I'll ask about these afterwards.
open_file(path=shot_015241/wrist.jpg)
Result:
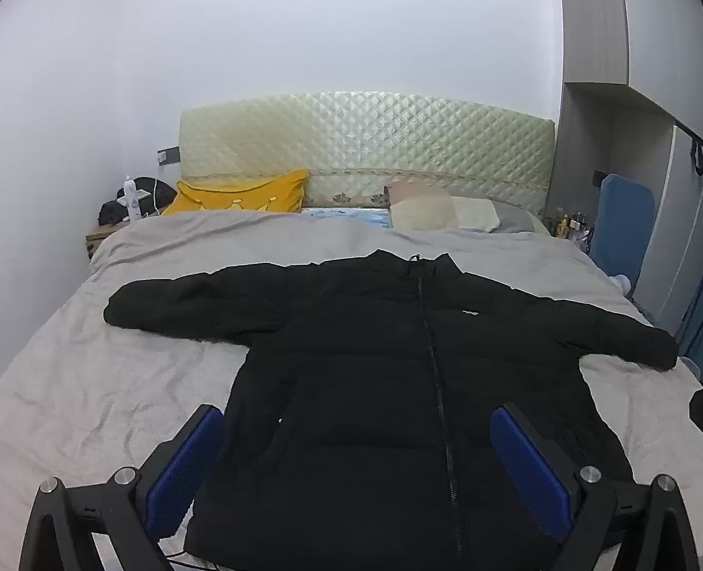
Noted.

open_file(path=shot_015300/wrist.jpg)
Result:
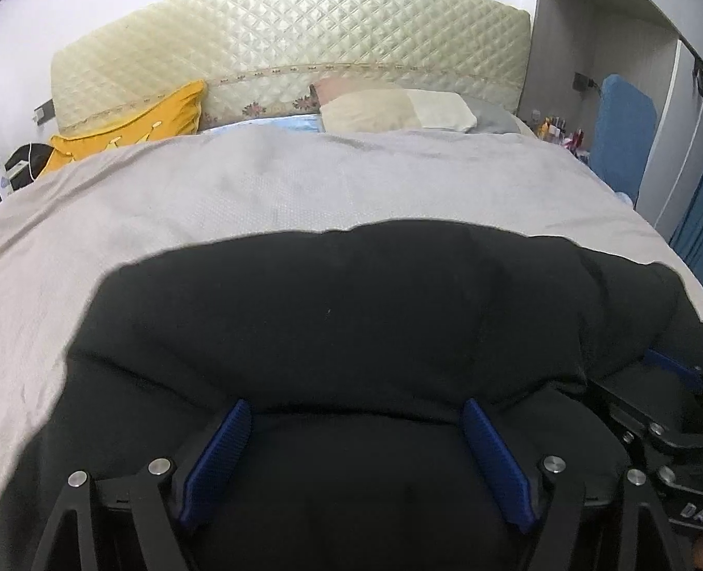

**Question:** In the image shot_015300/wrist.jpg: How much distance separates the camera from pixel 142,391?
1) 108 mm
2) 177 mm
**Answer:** 1)

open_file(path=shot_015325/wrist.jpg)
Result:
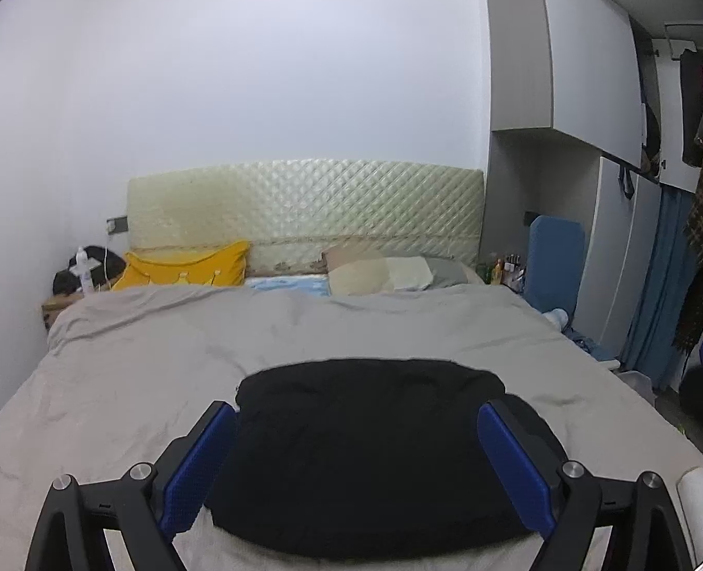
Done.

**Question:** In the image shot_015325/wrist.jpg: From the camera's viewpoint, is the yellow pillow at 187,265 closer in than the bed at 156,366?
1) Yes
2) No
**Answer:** 2)

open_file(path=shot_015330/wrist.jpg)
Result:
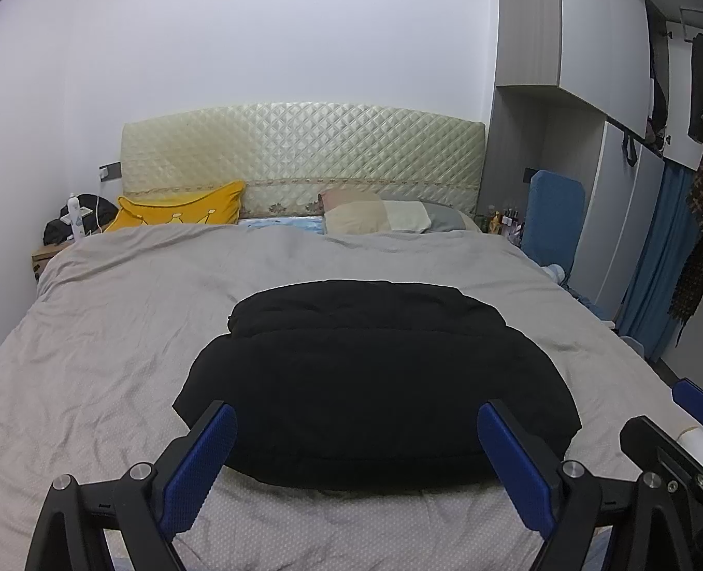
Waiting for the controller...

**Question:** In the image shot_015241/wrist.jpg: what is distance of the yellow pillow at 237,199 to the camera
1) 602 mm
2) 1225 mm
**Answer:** 2)

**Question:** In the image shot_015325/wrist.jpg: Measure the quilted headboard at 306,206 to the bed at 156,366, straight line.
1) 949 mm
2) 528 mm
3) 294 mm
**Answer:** 1)

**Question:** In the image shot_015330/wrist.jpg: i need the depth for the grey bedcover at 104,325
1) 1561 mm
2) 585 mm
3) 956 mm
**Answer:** 2)

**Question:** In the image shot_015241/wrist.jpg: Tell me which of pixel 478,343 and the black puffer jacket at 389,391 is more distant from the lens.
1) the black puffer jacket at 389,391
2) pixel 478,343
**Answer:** 2)

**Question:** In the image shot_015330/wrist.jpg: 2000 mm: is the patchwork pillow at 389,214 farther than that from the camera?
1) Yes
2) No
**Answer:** 2)

